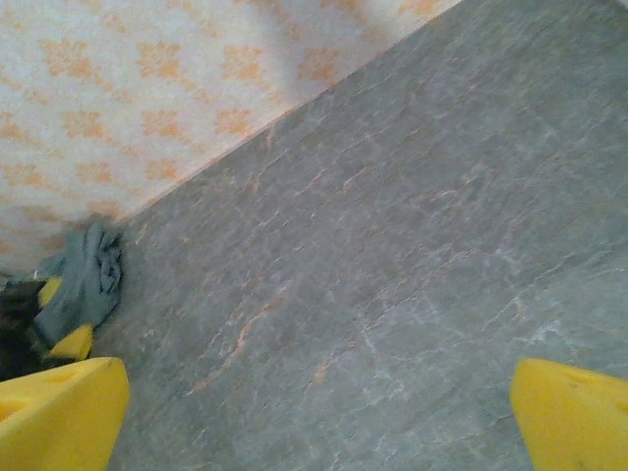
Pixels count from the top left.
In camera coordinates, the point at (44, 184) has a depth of 56.4 centimeters.
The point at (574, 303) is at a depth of 29.4 centimeters.
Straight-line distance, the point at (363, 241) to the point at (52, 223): 54.9 centimeters.
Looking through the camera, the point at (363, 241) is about 40.7 centimeters away.
